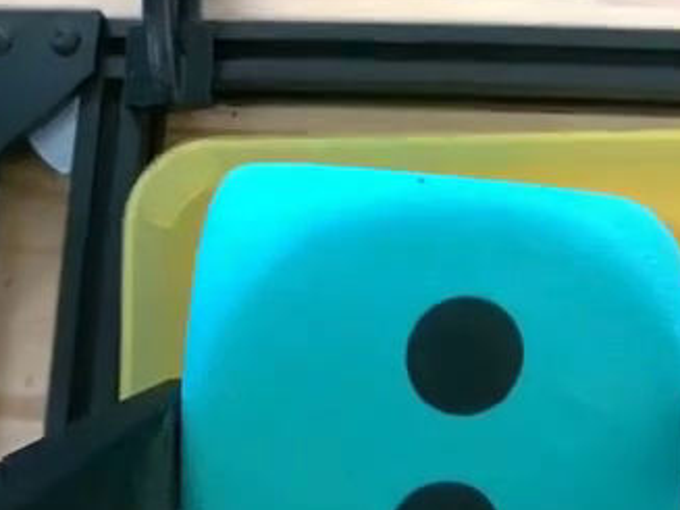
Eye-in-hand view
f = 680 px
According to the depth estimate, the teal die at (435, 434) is 0.095 m from the camera.
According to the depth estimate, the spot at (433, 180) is 0.100 m from the camera.
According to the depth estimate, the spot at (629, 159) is 0.153 m from the camera.
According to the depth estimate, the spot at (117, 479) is 0.082 m from the camera.
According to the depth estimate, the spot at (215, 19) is 0.205 m from the camera.
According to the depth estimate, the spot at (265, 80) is 0.204 m from the camera.
